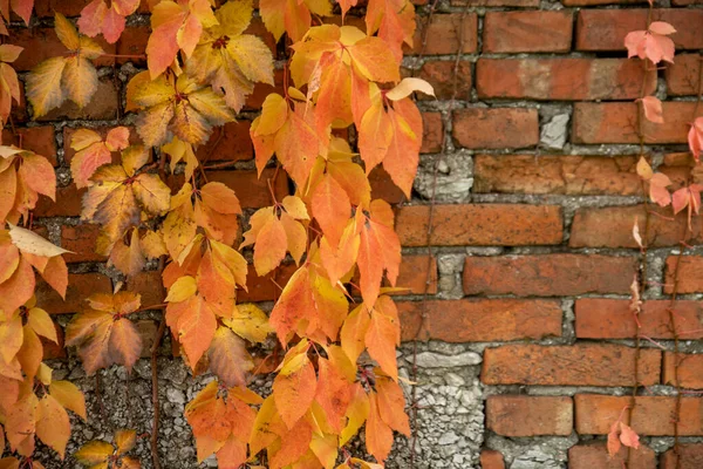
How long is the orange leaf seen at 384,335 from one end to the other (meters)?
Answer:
approximately 0.106 meters
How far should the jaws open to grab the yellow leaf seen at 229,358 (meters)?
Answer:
approximately 0.054 meters
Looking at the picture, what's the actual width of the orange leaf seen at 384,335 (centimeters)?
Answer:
approximately 4.7 centimeters
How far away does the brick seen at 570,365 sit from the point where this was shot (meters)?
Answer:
approximately 1.521 meters
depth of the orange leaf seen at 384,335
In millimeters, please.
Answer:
approximately 1353 millimeters
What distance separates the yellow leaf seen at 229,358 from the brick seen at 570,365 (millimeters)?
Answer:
approximately 510 millimeters
